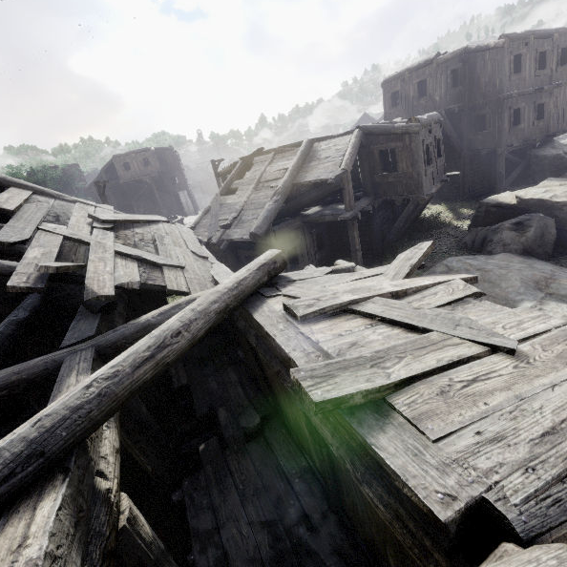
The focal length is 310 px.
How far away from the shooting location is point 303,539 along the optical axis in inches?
169

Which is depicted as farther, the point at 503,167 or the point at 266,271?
the point at 503,167

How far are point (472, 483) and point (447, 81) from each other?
896 inches

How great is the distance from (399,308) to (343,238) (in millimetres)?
12272

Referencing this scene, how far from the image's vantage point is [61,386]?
146 inches

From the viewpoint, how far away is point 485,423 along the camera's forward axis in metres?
2.08

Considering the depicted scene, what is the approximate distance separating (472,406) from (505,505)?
0.76m

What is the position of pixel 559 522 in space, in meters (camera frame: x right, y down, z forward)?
(1.43, 1.23, 1.53)

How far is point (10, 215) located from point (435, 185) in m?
15.0

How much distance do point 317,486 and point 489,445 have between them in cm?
384

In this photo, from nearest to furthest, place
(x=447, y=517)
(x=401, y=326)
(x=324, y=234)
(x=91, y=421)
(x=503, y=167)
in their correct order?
(x=447, y=517) → (x=91, y=421) → (x=401, y=326) → (x=324, y=234) → (x=503, y=167)

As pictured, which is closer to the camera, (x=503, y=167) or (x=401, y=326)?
(x=401, y=326)

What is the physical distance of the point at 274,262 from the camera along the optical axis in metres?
5.18

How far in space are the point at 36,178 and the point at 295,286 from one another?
5168 centimetres

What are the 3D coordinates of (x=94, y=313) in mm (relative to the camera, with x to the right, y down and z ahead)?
(-3398, 542, 5626)

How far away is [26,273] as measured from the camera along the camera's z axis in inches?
168

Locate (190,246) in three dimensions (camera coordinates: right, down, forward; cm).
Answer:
(-228, -91, 761)

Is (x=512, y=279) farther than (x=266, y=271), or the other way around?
(x=512, y=279)

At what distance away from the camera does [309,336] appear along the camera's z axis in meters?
3.41

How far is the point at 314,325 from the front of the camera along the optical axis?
3.67 metres

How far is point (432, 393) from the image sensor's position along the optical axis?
2350 millimetres

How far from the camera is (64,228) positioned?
5.98 metres

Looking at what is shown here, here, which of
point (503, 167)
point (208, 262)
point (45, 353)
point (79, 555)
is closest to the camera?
point (79, 555)
